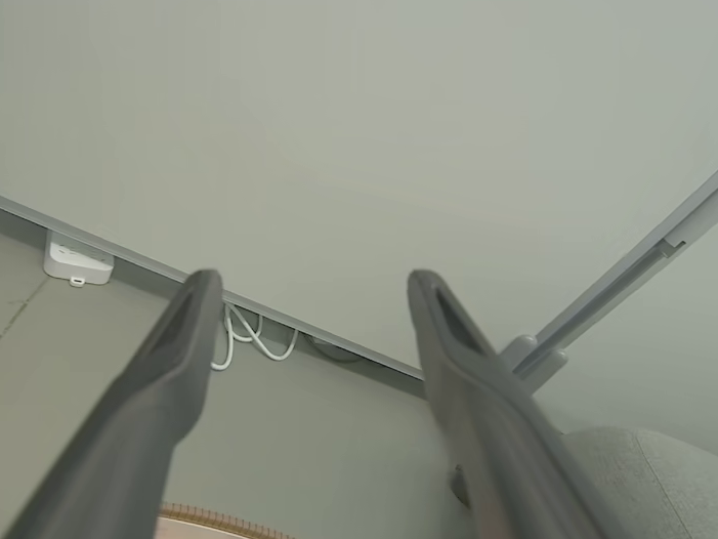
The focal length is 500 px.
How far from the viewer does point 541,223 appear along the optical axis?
753 mm

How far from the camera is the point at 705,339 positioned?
925 millimetres

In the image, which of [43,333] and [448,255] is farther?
[448,255]

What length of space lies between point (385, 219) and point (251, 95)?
0.255m

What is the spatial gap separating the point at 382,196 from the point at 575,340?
465mm

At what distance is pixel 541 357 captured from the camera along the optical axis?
0.931 m

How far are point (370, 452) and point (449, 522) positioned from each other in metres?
0.163

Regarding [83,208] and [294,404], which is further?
[294,404]

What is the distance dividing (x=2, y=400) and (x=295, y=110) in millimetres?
490

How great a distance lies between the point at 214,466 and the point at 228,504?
52 millimetres

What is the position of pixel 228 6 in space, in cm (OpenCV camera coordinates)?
(-14.7, -29.8, 54.4)

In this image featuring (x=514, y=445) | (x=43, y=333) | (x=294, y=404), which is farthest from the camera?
(x=294, y=404)

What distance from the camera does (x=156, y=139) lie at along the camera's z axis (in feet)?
2.064

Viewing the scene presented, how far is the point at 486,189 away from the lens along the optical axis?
70.9 centimetres

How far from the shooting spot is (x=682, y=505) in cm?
53.3

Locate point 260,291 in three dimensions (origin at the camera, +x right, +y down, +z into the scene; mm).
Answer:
(-156, 34, 792)

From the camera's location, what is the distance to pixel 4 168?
635 mm

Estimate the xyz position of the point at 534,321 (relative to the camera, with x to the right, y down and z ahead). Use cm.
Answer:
(29.9, 8.7, 87.3)

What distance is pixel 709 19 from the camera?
1.944 feet

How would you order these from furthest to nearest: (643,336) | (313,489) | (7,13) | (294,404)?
(643,336) → (294,404) → (313,489) → (7,13)

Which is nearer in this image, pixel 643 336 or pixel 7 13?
pixel 7 13

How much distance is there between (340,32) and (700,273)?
692mm

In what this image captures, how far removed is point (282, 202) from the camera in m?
0.699
